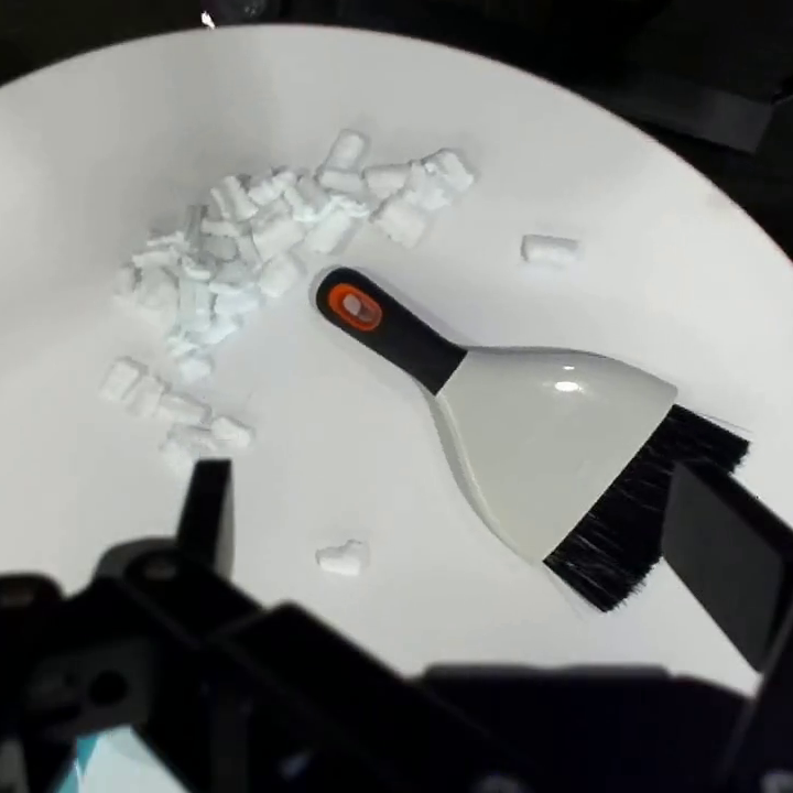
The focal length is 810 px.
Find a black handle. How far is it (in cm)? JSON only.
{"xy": [359, 306], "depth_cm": 52.0}
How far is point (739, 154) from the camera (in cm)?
116.9
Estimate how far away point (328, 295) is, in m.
0.520
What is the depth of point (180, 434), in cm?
57.0
